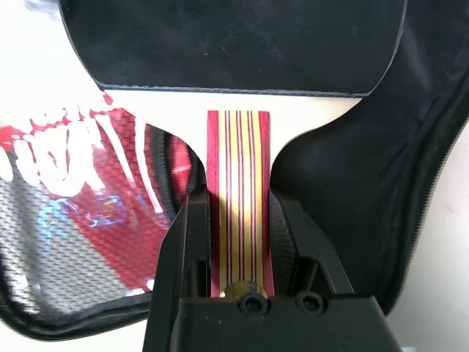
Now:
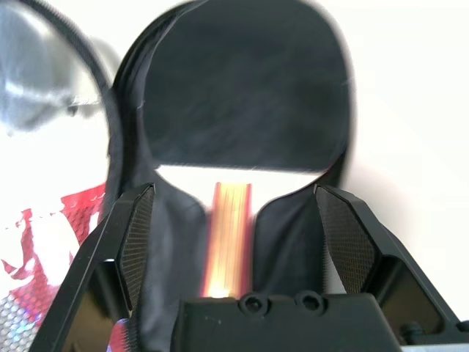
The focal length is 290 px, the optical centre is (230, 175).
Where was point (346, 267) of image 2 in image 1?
on the gripper
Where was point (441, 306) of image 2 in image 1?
on the gripper
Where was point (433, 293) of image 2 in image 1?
on the gripper
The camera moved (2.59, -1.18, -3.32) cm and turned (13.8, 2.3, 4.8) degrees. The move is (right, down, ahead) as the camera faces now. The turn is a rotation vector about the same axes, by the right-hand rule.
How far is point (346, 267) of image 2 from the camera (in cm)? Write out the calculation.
Same point in image 1: it moves with the camera, so can't triangulate
Depth by eye ~ 10.6 cm
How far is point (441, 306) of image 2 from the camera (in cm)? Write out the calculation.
Same point in image 1: it moves with the camera, so can't triangulate
Depth by eye ~ 6.9 cm
